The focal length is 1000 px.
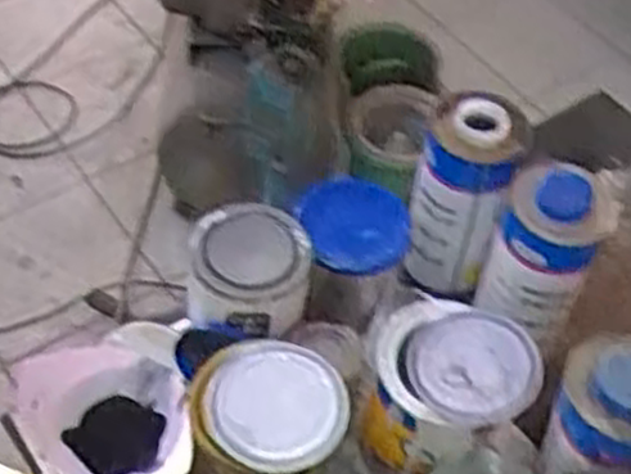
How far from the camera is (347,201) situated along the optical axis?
0.87 metres

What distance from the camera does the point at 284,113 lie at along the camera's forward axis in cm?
119.6

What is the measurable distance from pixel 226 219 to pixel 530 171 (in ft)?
0.83

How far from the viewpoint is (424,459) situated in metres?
0.78

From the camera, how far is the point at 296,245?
812 mm

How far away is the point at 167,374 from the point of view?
0.75 metres

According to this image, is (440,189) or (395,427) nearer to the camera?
(395,427)

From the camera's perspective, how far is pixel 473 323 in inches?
30.08

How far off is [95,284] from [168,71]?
65.8cm

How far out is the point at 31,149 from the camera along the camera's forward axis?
7.113 ft

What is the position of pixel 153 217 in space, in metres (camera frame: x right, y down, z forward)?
(-0.319, -0.038, 1.979)

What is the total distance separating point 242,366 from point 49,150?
1555 mm

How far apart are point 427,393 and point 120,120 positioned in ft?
5.28

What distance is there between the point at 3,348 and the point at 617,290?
117.5 centimetres

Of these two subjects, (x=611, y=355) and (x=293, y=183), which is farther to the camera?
(x=293, y=183)

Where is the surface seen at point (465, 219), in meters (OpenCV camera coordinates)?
(0.132, -0.016, 0.871)

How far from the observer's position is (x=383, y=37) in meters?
2.23

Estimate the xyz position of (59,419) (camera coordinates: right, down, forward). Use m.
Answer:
(-0.187, 0.134, 0.743)

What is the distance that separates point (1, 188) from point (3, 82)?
0.31 meters

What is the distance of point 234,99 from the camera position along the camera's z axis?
1.59 meters

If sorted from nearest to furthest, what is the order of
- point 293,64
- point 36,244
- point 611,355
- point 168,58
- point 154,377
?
point 611,355, point 154,377, point 293,64, point 36,244, point 168,58

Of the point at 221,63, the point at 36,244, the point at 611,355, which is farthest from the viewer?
the point at 36,244

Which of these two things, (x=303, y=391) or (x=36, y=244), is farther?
(x=36, y=244)
